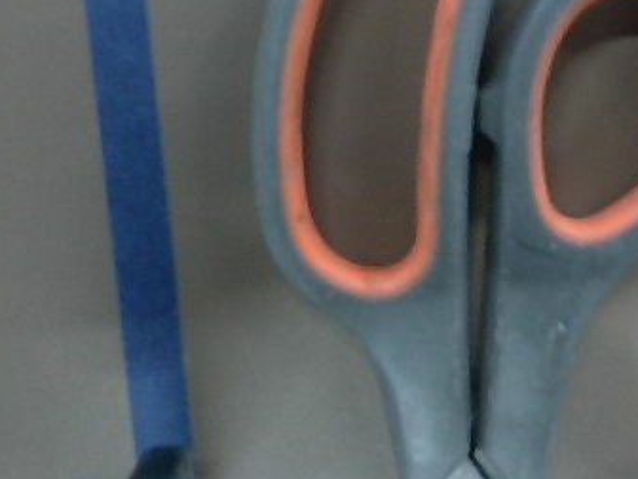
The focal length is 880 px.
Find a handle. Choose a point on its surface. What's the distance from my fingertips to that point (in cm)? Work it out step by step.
Where the fingertips would meet: pixel (445, 467), depth ≈ 16.0 cm
Handle: pixel (403, 306), depth ≈ 13.8 cm
Ahead = object depth − fingertip depth = 13.8 − 16.0 = -2.2 cm
Right of the fingertips ≈ -0.8 cm
Down from the fingertips ≈ -3.3 cm
Distance = √(ahead² + right² + down²) = √((-2.2)² + (-0.8)² + (-3.3)²) = 4.0 cm
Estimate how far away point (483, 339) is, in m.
0.143
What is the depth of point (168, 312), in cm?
15.0
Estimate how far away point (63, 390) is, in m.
0.151
